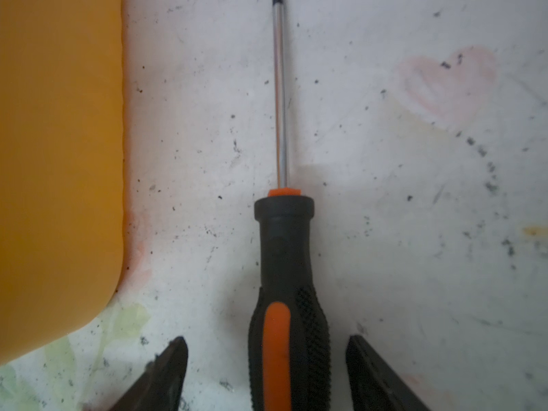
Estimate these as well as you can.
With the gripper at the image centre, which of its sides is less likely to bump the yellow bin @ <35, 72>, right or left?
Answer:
right
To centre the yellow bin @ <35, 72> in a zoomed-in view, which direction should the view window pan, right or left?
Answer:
left
